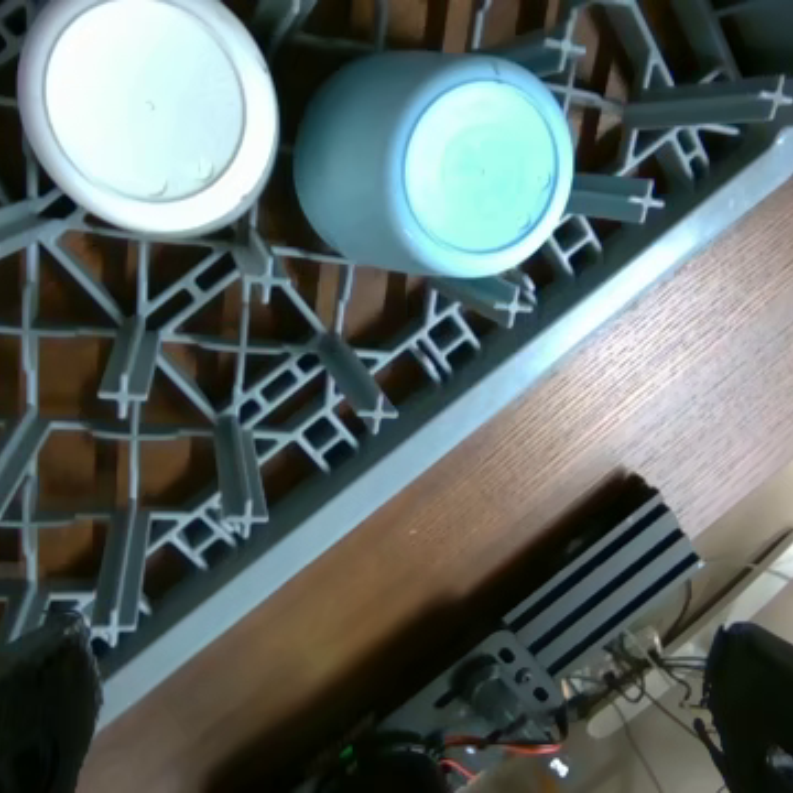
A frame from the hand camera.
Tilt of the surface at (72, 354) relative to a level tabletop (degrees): 1°
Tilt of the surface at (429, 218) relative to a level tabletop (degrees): 6°
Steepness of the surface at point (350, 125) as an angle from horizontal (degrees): 80°
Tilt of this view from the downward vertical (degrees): 26°
